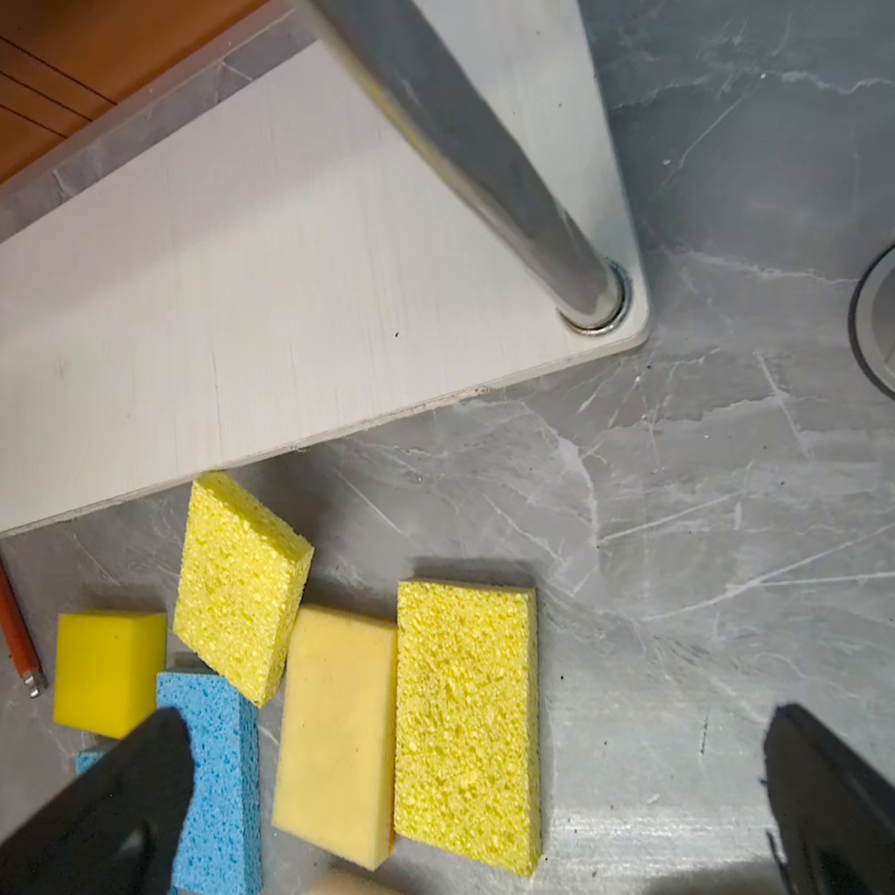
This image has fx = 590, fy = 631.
TCP approach distance the yellow foam sponge @ <469, 795>: 12.0 centimeters
the yellow foam sponge @ <469, 795> height off gripper centerline, wrist view: down by 21.2 centimeters
